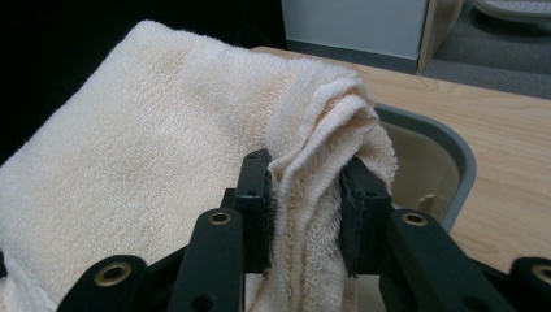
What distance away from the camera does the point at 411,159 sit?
0.609ft

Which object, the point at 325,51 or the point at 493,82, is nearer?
the point at 493,82

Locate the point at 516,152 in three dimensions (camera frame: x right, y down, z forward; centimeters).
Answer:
(20.9, -0.2, 24.2)

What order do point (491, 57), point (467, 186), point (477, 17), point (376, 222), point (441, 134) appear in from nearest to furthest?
point (376, 222), point (467, 186), point (441, 134), point (491, 57), point (477, 17)

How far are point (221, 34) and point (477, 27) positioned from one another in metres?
1.30

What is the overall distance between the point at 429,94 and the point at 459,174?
0.657ft

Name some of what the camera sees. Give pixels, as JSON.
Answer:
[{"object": "folded layers", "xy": [317, 195]}]

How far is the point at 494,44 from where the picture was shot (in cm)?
131.3

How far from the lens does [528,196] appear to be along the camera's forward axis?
0.21 m

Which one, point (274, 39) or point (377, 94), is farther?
point (274, 39)

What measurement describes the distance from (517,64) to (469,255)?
141.8 centimetres

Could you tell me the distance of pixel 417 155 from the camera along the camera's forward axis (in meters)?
0.18

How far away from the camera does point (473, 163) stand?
141 millimetres

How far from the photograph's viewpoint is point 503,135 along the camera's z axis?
25.7 centimetres

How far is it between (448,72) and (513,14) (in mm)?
437

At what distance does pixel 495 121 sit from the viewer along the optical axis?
270mm

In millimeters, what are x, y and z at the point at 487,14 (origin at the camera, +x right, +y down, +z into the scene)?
(1064, -703, 1401)

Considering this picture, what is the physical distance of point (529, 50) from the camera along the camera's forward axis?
1235 mm
